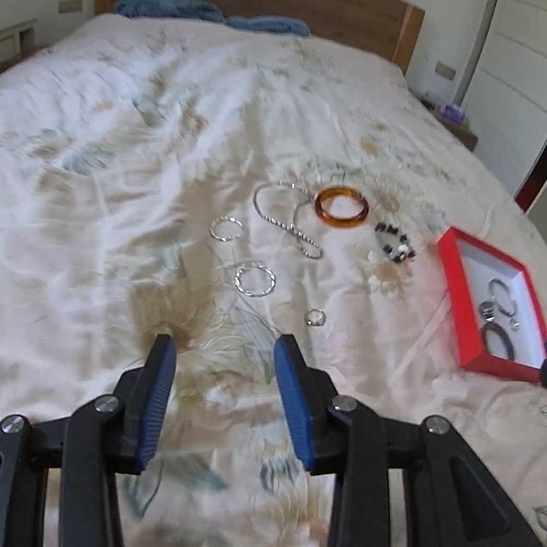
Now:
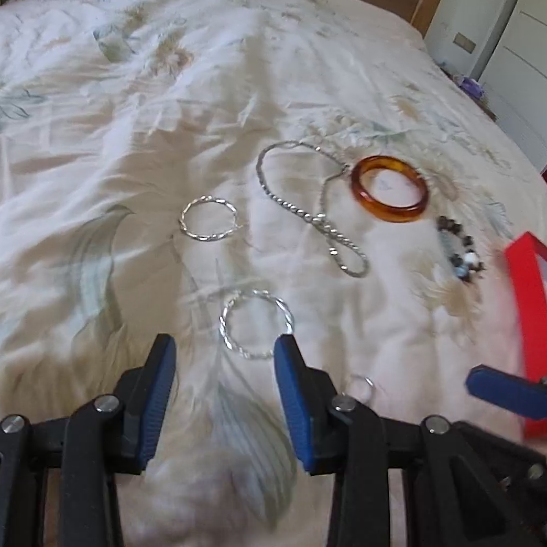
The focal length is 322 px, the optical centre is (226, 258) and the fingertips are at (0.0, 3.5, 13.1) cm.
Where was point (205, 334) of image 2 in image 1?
[228, 286]
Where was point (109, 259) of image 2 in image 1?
[177, 245]
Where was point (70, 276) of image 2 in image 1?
[159, 252]
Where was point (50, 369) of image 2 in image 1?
[154, 290]
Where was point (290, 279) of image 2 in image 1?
[273, 257]
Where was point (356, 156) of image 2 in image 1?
[319, 188]
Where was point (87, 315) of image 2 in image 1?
[169, 269]
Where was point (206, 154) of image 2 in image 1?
[222, 192]
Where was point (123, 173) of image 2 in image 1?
[180, 203]
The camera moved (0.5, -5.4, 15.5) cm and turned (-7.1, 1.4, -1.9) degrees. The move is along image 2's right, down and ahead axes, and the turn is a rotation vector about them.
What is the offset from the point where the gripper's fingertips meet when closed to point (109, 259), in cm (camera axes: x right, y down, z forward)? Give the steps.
Same point in image 1: (177, 245)
Lens distortion: too large to triangulate
Depth: about 15.6 cm
Right of the camera: about -5.9 cm
Down from the camera: about 0.0 cm
From the fingertips = (right, down, depth) - fingertips = (-5.9, 0.0, 15.6) - (0.0, 3.5, 13.1) = (-5.9, -3.5, 2.5) cm
Would closing now pinch that exact spot? no
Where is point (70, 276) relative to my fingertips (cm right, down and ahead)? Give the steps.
Same point in image 1: (159, 252)
Lens distortion: too large to triangulate
Depth: about 14.4 cm
Right of the camera: about -7.6 cm
Down from the camera: about 0.9 cm
From the fingertips = (right, down, depth) - fingertips = (-7.6, 0.9, 14.4) - (0.0, 3.5, 13.1) = (-7.6, -2.6, 1.3) cm
Would closing now pinch that exact spot? no
